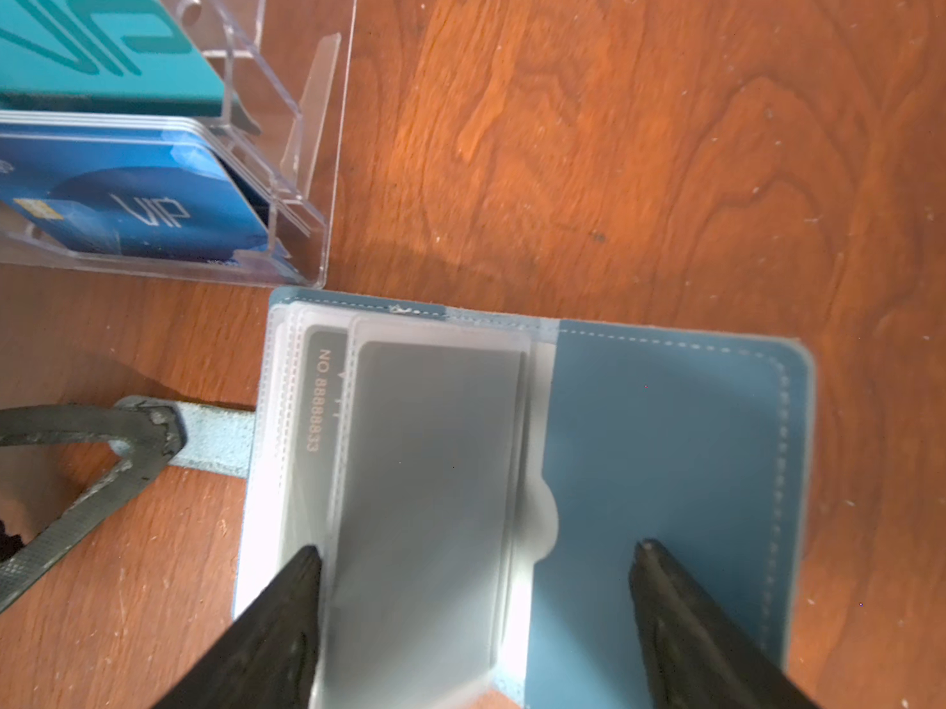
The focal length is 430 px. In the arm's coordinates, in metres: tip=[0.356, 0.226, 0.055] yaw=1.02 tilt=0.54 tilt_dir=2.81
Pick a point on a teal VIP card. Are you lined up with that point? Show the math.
Teal VIP card: at (57, 34)
Spot straight below the gripper: (493, 495)
Offset right in the picture ≈ -0.099 m
Offset up in the picture ≈ 0.115 m
Picture right, in the arm's axes = (cos(yaw), sin(yaw)) = (cos(1.02), sin(1.02)) = (0.523, 0.852)
Picture up, in the arm's axes = (-sin(yaw), cos(yaw)) = (-0.852, 0.523)
Move = offset right * picture right + offset up * picture up = -0.099 * (0.523, 0.852) + 0.115 * (-0.852, 0.523) = (-0.150, -0.024) m
Goal = tip + move = (0.356, 0.226) + (-0.150, -0.024) = (0.206, 0.202) m
Length of the move = sqrt((-0.150)^2 + (-0.024)^2) = 0.152 m
Lined up (within 0.02 m)? 0.152 >= 0.02, so no
